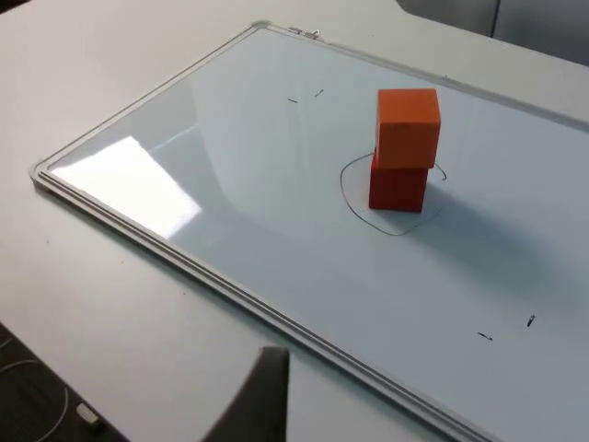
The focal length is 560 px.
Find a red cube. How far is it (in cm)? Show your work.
Location: (398, 185)
Edge pixels: (370, 181), (425, 186)
Size in the image = √((425 − 370)² + (186 − 181)²) = 55 px
Physical size ≈ 4.9 cm
Distance from the camera = focal length × physical size / size in the image = 560 × 4.9 / 55 = 49.9 cm
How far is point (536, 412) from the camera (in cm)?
39.5
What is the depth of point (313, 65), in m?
0.720
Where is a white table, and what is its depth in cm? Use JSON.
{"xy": [93, 304], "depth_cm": 48.6}
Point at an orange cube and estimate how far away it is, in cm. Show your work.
Location: (408, 127)
Edge pixels: (408, 89), (408, 168)
Size in the image = 168 − 89 = 79 px
Physical size ≈ 6.8 cm
Distance from the camera = focal length × physical size / size in the image = 560 × 6.8 / 79 = 48.2 cm
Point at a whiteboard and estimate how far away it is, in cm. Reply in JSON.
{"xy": [231, 203], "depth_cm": 55.3}
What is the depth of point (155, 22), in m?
0.835
